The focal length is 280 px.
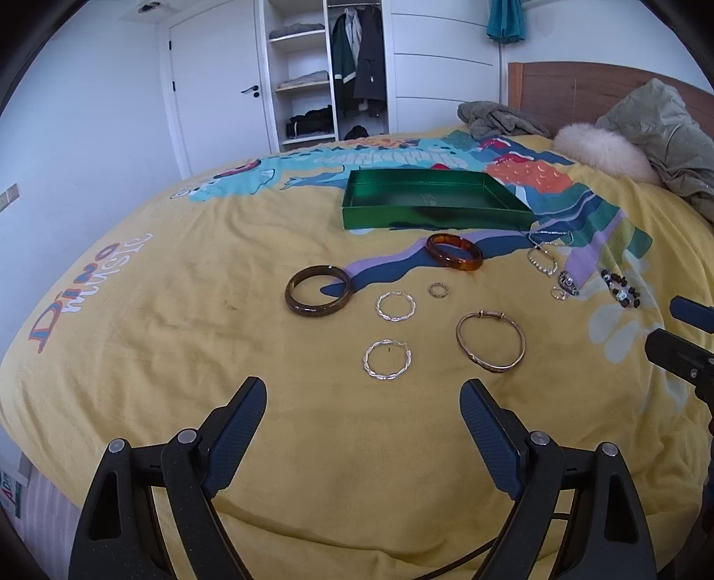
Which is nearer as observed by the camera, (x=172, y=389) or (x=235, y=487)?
(x=235, y=487)

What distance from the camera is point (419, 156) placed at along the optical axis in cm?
72.0

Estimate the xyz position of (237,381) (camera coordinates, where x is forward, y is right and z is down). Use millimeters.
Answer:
(214, -108, 67)

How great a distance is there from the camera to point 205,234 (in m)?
0.434

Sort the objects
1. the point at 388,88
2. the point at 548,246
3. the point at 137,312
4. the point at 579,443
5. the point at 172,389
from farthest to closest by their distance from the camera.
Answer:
the point at 388,88, the point at 548,246, the point at 137,312, the point at 172,389, the point at 579,443

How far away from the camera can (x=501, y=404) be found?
18.3cm

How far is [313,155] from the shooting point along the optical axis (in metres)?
0.837

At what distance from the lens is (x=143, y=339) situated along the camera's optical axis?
0.789 feet

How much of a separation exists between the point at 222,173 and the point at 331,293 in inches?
36.78

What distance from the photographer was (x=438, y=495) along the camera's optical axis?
14.2 centimetres

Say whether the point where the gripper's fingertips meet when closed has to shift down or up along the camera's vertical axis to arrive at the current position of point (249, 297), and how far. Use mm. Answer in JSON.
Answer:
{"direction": "up", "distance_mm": 42}

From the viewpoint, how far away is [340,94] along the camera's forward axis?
133.3 cm

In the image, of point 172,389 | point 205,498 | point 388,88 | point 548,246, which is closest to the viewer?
point 205,498

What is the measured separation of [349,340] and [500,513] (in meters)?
0.190

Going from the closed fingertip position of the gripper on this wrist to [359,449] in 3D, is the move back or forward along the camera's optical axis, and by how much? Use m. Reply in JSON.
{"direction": "forward", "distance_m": 0.041}

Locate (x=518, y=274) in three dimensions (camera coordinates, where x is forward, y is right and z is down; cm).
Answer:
(29.7, 19.0, -3.6)

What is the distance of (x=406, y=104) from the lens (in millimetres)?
1316

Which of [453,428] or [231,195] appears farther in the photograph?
[231,195]

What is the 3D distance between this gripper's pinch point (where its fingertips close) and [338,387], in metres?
0.086

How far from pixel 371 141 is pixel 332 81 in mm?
749

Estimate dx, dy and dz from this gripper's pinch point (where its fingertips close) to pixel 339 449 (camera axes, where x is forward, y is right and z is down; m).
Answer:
(0.041, -0.016, 0.067)

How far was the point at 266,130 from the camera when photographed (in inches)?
71.95

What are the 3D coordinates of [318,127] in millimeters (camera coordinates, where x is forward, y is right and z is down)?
(1518, -293, -1158)

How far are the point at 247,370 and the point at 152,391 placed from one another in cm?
10.5

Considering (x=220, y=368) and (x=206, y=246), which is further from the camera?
(x=206, y=246)

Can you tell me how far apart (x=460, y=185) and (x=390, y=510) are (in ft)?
1.910

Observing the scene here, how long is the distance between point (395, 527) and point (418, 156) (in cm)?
84.0
